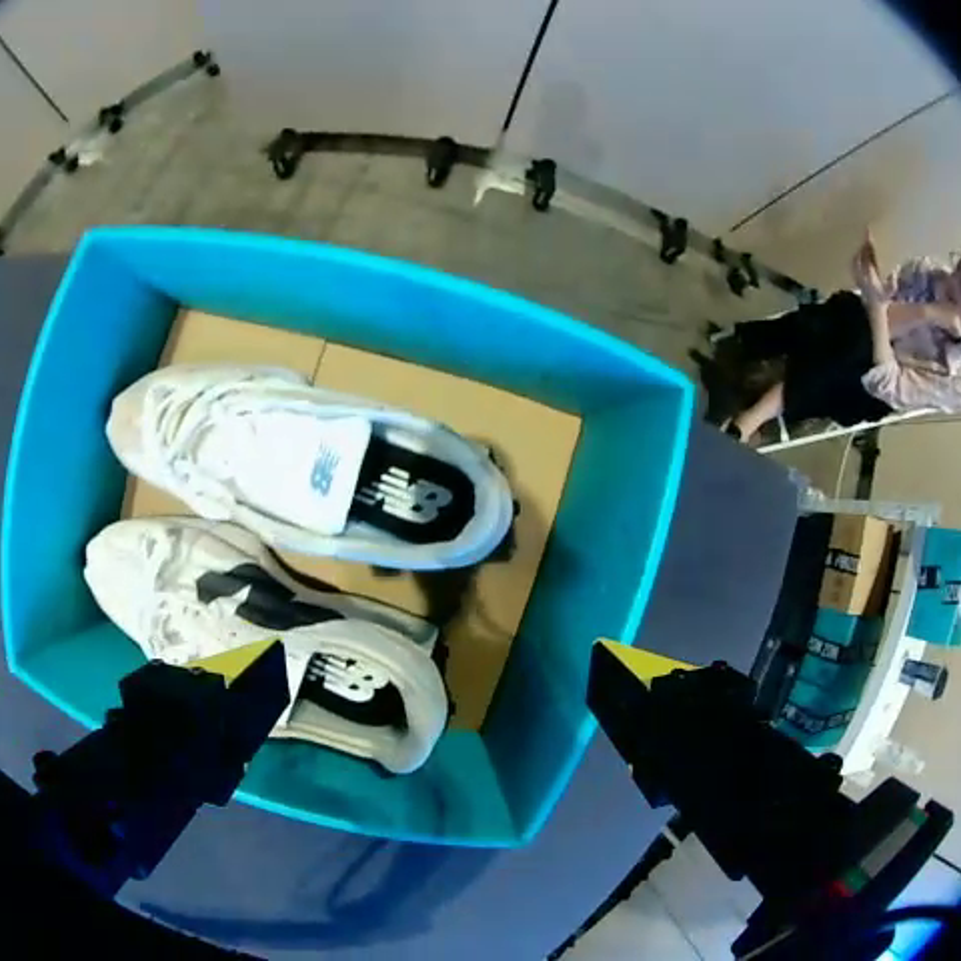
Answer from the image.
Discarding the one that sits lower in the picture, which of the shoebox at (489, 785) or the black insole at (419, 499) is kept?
The black insole
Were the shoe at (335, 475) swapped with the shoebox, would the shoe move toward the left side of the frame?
No
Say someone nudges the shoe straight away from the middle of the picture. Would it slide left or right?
Left
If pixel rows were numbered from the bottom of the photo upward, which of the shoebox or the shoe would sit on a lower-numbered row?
The shoebox
